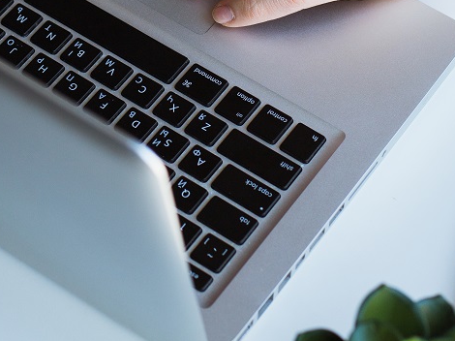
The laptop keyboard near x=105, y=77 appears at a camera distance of 0.679 m.
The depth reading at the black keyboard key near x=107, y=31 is 0.694 m.
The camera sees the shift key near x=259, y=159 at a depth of 0.652 m.
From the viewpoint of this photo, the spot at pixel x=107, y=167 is 0.510 m away.
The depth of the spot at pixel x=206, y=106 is 0.669 m.
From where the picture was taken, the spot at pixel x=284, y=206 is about 0.640 m away.
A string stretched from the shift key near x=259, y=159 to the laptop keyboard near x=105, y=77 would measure 0.084 m.
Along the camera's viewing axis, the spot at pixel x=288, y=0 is 0.692 m out.
